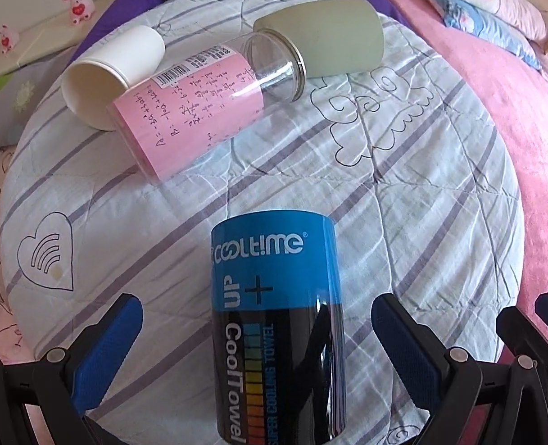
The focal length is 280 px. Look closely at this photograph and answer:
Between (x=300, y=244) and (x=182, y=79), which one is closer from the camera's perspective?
(x=300, y=244)

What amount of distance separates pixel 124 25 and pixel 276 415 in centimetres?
44.2

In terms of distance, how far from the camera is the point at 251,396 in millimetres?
95

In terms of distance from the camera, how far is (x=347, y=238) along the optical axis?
0.18 m

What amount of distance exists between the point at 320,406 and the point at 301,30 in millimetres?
242

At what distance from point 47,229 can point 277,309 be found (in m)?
0.19

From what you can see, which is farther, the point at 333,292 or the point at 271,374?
the point at 333,292

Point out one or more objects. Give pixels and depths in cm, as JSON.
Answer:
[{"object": "blue-and-black canister", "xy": [279, 325], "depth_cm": 10.3}, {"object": "striped quilt", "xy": [419, 199], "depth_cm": 19.3}]

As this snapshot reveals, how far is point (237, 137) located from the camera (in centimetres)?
20.4

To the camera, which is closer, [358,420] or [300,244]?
[300,244]

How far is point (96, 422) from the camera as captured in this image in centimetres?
12.3

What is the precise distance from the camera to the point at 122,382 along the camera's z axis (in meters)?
0.14

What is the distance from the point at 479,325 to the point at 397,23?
1.290ft

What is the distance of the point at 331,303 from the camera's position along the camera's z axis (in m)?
0.12

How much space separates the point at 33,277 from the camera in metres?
0.15

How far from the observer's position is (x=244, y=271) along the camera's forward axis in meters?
0.11

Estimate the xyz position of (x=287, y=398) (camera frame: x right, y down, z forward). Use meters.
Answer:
(0.007, 0.069, 0.093)

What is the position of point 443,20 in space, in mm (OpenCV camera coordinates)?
(576, -653, 598)
